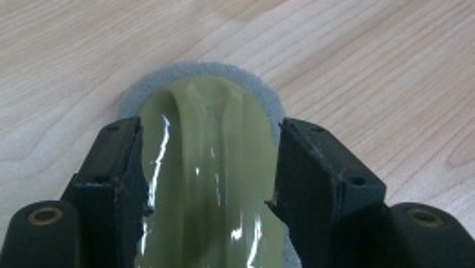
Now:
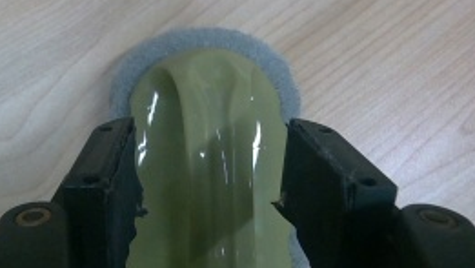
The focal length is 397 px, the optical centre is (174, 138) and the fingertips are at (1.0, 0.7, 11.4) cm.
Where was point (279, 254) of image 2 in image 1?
out of view
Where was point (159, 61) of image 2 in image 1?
[162, 87]
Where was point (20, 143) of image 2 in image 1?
[31, 163]
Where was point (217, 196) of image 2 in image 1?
[210, 207]
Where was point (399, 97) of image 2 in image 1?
[385, 133]
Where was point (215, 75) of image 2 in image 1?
[213, 96]
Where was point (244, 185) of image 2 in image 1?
[235, 197]
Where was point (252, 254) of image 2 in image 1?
[243, 263]
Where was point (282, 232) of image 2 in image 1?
[275, 247]
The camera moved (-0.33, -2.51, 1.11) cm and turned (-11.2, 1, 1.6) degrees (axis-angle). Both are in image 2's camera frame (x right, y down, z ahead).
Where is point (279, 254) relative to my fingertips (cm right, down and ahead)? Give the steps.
Match in image 1: out of view, so can't triangulate
Depth ≈ 14.3 cm
Right of the camera = (x - centre x) × depth / focal length = (279 - 174) × 14.3 / 397 = 3.8 cm
Down from the camera = (y - centre y) × depth / focal length = (254 - 138) × 14.3 / 397 = 4.2 cm
Offset = (right, down, depth) - fingertips = (3.8, 4.2, 14.3) - (1.0, 0.7, 11.4) = (2.8, 3.5, 2.9) cm
Between the fingers? no
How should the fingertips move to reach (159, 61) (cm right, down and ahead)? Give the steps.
Match in image 1: (162, 87)
Lens distortion: small
Corrected for the turn = (162, 87) rotated by (11.2, -1, -1.6) degrees = (152, 5)
Disparity in y = 5 - 61 = -56 px
Pixels from centre = 5 - 138 = -133 px
Depth = (focal length × move down - pixels from centre × move ahead) / disparity = (397 × (-2.51) - (-133) × 1.11) / (-56) = (-996.47 - (-147.63)) / (-56) = -848.84 / (-56) = 15.2 cm
Right of the camera = (x - centre x) × depth / focal length = (159 - 174) × 15.2 / 397 = -0.6 cm
Down from the camera = (y - centre y) × depth / focal length = (61 - 138) × 15.2 / 397 = -2.9 cm
Offset = (right, down, depth) - fingertips = (-0.6, -2.9, 15.2) - (1.0, 0.7, 11.4) = (-1.6, -3.6, 3.8) cm
Between the fingers? no
